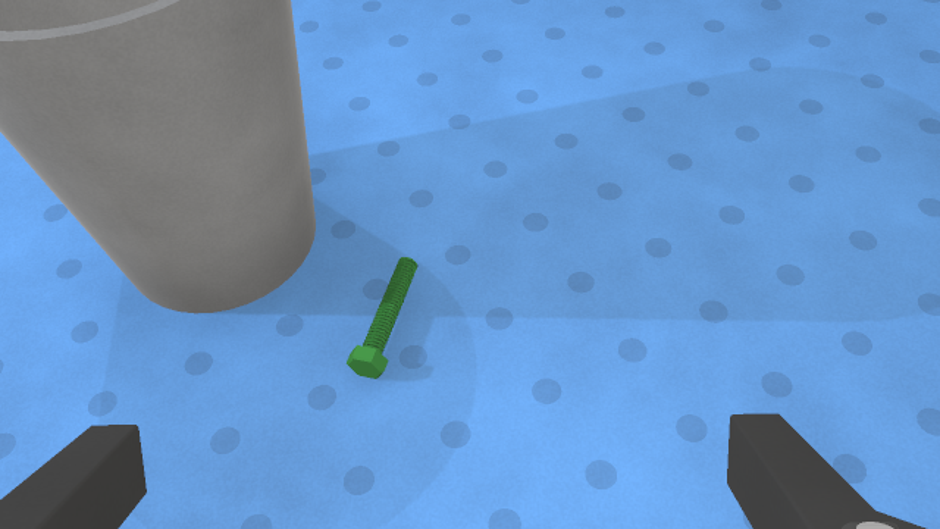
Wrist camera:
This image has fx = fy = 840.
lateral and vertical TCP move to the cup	left: 60 mm / up: 48 mm
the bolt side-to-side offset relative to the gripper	left: 19 mm
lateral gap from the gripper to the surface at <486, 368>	right: 9 mm
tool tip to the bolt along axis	87 mm
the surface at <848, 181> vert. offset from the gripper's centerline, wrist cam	up: 28 mm
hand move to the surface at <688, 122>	right: 76 mm / up: 44 mm / forward: 156 mm
